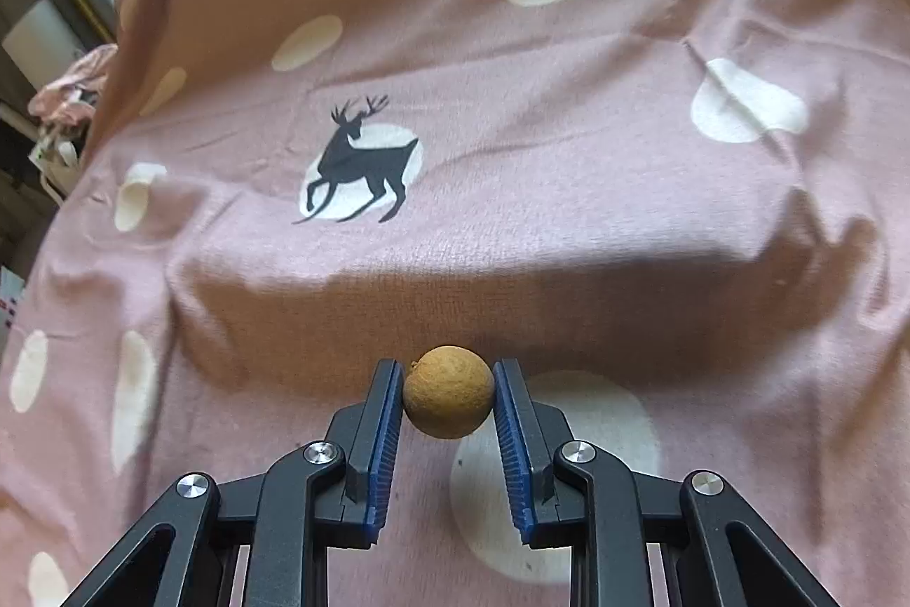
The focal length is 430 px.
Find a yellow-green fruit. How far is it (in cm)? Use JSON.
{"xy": [449, 388], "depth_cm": 10.6}
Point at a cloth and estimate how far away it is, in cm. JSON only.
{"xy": [627, 88], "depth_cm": 19.5}
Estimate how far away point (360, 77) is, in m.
0.261
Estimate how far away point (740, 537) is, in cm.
5.2
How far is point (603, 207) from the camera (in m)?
0.141
